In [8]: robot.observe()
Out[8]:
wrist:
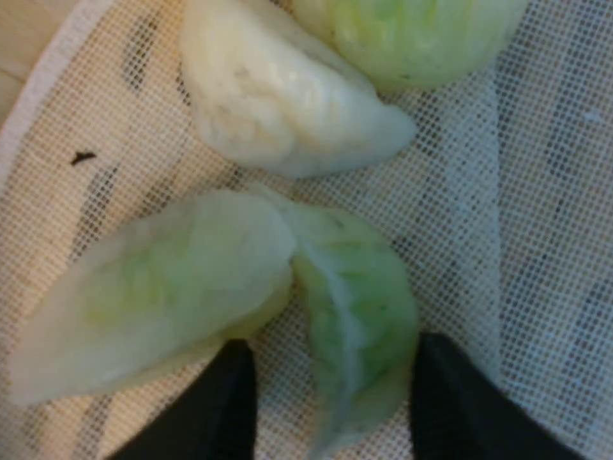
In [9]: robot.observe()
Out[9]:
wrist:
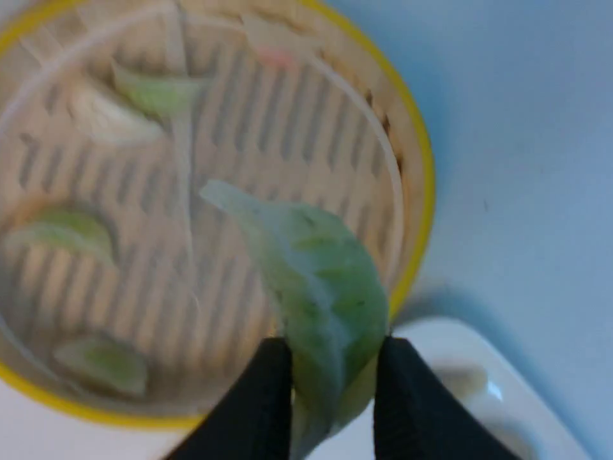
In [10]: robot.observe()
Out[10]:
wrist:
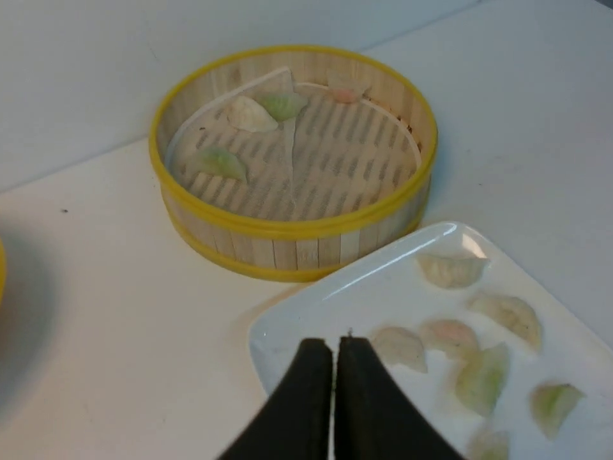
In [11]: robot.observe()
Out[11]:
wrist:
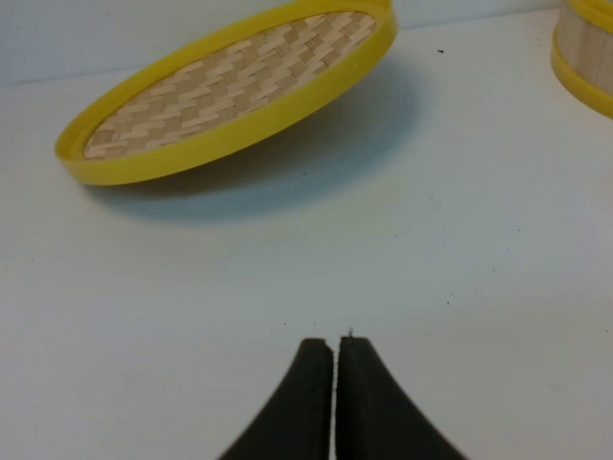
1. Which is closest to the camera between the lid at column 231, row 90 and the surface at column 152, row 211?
Going with the surface at column 152, row 211.
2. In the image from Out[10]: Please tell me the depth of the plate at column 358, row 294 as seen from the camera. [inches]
Close to 18.4 inches.
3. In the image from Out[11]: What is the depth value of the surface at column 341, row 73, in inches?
Its depth is about 12.8 inches.
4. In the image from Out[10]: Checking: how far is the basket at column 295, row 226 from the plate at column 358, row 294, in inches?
About 3.2 inches, straight-line.
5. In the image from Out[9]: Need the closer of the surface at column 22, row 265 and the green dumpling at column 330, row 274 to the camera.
Pretty sure it's the green dumpling at column 330, row 274.
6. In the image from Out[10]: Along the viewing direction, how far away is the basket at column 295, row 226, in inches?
17.2 inches, roughly.
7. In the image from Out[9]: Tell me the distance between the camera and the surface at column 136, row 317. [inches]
That's 12.3 inches.
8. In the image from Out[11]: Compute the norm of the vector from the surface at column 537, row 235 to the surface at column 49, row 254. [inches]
About 11.4 inches.
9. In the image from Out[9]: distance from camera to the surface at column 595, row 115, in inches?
I'd say 14.7 inches.
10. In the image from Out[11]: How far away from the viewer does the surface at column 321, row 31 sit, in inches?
Close to 18.1 inches.
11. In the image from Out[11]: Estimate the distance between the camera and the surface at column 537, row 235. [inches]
I'd say 12.7 inches.
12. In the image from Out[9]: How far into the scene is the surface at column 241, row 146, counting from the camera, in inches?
I'd say 13.1 inches.
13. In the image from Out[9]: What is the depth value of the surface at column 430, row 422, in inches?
3.2 inches, roughly.
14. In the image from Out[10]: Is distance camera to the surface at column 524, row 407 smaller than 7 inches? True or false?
False.
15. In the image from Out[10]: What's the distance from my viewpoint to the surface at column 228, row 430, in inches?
It's 15.7 inches away.
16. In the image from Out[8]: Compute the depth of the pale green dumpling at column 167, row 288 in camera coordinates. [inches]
About 4.0 inches.
